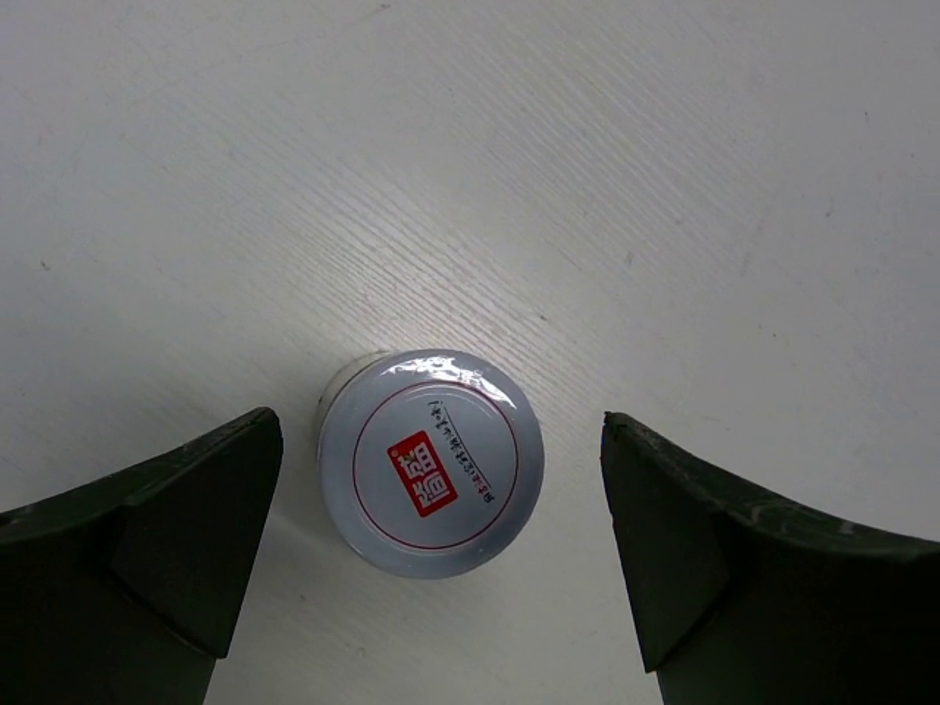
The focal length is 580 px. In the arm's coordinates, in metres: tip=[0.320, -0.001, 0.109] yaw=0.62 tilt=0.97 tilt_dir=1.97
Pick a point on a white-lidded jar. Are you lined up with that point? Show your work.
White-lidded jar: at (431, 460)
Spot straight below the gripper: (438, 422)
Gap right in the picture ≈ -0.002 m
Gap up in the picture ≈ -0.010 m
Picture right, in the arm's axes = (cos(yaw), sin(yaw)) = (cos(0.62), sin(0.62)) = (0.814, 0.581)
Picture up, in the arm's axes = (-sin(yaw), cos(yaw)) = (-0.581, 0.814)
Move = gap right * picture right + gap up * picture up = -0.002 * (0.814, 0.581) + (-0.010) * (-0.581, 0.814) = (0.004, -0.009) m
New position = tip + move = (0.320, -0.001) + (0.004, -0.009) = (0.324, -0.010) m
Distance to move = sqrt(0.004^2 + (-0.009)^2) = 0.010 m
Lined up (within 0.02 m)? 0.010 < 0.02, so yes
